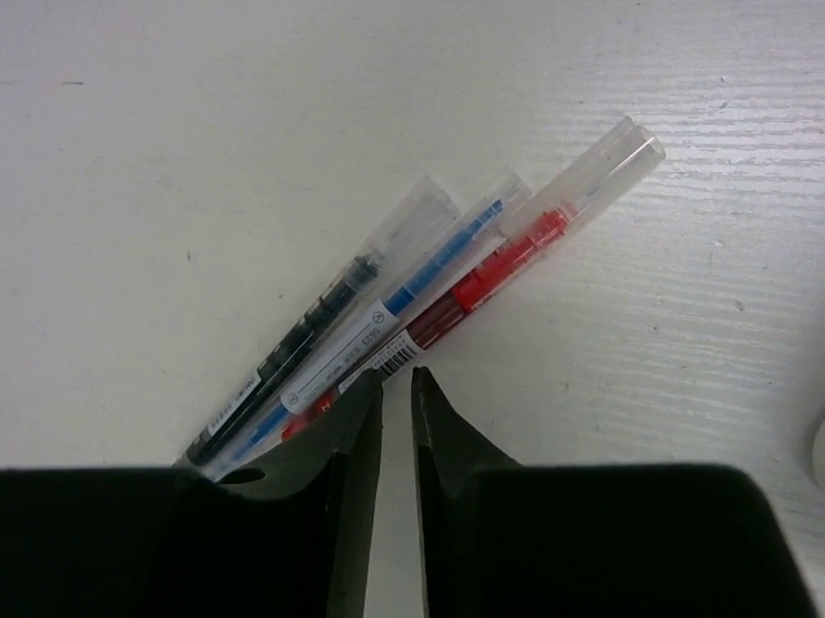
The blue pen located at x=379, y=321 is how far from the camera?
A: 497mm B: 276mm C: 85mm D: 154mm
D
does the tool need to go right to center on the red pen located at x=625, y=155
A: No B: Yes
B
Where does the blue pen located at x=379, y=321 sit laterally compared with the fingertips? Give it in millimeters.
Left 5mm.
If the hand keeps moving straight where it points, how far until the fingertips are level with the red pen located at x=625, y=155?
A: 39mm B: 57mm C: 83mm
A
